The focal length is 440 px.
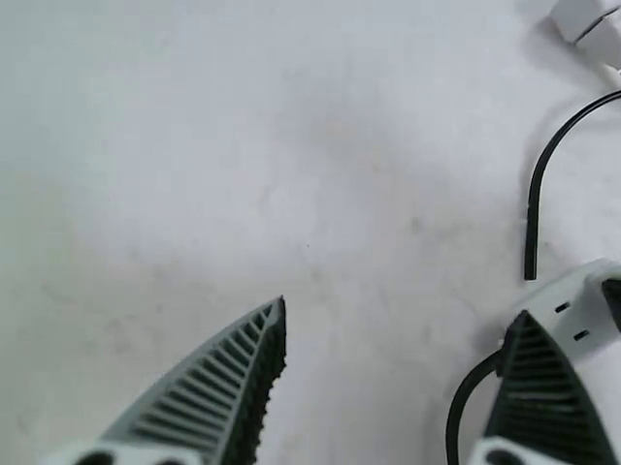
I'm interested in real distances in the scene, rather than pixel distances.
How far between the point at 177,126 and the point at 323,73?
7.6 cm

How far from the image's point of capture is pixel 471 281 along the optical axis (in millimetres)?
190

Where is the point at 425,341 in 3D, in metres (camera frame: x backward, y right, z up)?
(-0.184, 0.048, -0.046)

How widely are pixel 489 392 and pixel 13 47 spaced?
0.927ft

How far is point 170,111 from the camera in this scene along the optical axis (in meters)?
0.215

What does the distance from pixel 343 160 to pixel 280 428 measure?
0.120 metres

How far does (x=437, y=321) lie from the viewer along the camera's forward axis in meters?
0.186

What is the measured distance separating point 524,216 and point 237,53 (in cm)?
15.8

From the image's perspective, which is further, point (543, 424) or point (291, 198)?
point (291, 198)

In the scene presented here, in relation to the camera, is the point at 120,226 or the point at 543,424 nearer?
the point at 543,424

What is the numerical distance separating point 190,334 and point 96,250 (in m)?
0.059

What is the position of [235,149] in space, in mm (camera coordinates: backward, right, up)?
(-209, -36, 39)

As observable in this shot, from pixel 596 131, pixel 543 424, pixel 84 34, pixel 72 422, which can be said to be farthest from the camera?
pixel 84 34

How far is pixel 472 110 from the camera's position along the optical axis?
0.688 feet

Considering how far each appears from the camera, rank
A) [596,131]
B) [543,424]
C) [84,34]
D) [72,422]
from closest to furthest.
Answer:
1. [543,424]
2. [72,422]
3. [596,131]
4. [84,34]

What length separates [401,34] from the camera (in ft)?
0.725

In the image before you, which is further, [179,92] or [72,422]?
[179,92]

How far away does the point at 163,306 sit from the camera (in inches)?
7.54

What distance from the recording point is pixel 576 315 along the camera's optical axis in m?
0.170

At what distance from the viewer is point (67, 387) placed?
0.605ft

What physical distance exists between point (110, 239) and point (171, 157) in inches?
1.85

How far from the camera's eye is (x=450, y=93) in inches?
8.35

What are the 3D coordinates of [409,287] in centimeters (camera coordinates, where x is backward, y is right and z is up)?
(-19.0, 4.3, -2.4)
